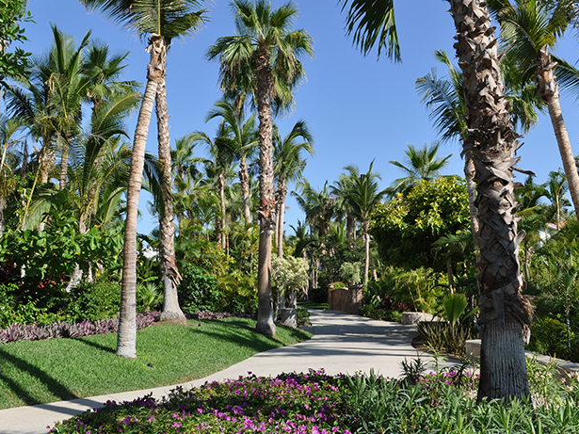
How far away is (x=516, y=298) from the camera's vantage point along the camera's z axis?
13.6ft

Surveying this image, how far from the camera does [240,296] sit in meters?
18.4

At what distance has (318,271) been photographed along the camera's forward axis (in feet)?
169

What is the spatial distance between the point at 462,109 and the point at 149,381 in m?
11.2

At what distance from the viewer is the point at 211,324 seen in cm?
1396

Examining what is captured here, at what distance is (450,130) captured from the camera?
14489 mm

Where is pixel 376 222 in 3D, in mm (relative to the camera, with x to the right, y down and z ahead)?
(3131, 204, 17127)

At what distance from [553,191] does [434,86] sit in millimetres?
9385

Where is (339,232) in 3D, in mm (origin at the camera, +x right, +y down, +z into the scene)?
(4375, 1320, 41551)

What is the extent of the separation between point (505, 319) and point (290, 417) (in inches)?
81.8

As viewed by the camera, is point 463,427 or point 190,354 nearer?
point 463,427

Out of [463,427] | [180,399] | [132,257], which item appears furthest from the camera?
[132,257]

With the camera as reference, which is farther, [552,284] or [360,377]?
[552,284]

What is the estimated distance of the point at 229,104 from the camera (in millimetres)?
22775

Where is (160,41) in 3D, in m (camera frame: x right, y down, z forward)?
(-2.69, -3.65, 9.89)

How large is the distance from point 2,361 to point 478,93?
25.5 feet

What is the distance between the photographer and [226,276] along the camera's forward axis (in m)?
18.0

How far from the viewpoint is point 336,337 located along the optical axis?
15857 millimetres

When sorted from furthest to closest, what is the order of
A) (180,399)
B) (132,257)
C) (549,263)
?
(549,263)
(132,257)
(180,399)

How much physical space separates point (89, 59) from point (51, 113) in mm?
8100

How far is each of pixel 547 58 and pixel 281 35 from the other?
8035mm

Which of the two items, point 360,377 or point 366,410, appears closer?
point 366,410

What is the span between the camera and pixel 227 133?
28.1m
